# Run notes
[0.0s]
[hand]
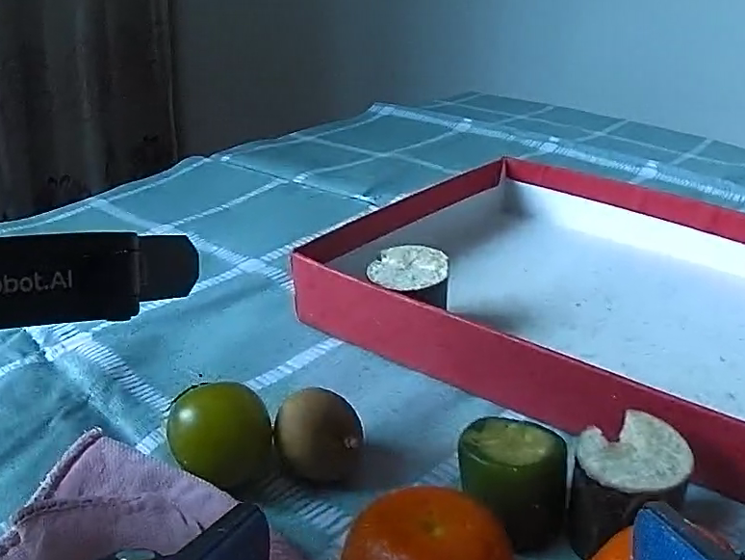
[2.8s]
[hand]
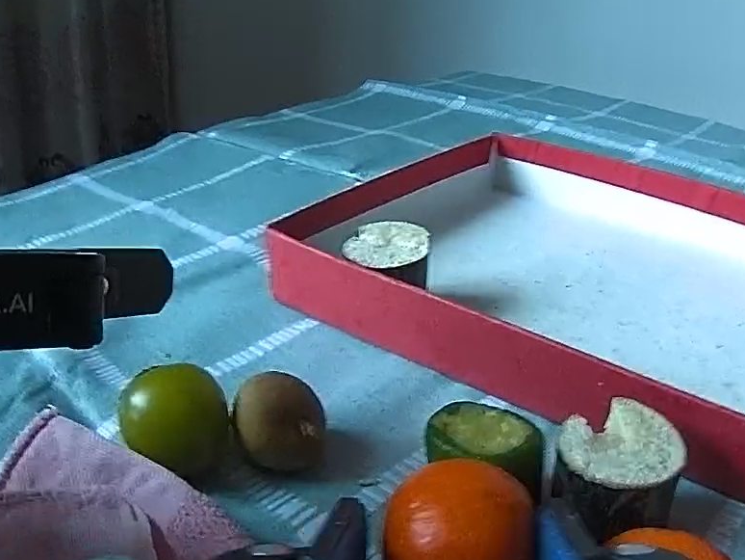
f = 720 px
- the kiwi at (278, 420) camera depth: 206 mm
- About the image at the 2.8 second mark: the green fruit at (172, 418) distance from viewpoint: 196 mm
